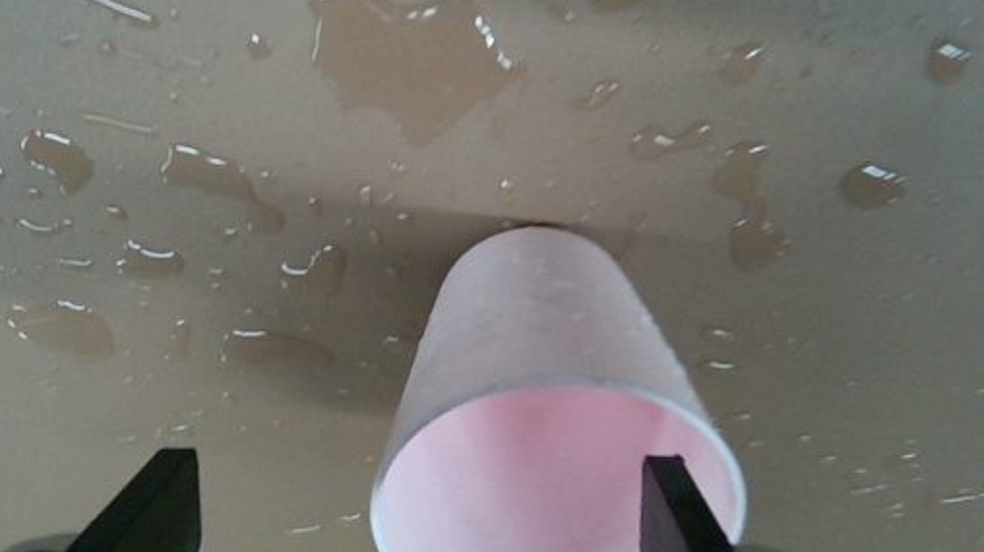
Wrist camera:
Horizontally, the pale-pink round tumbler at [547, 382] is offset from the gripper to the right.
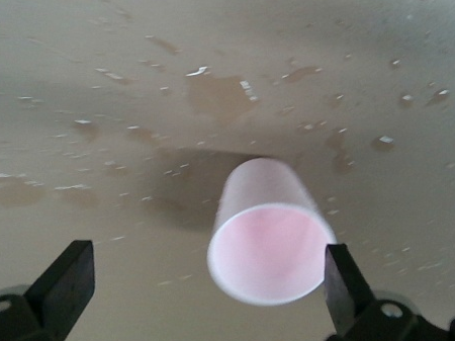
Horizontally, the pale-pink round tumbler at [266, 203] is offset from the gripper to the right.
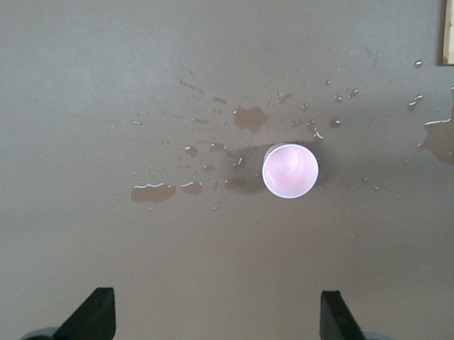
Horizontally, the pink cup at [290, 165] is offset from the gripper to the right.
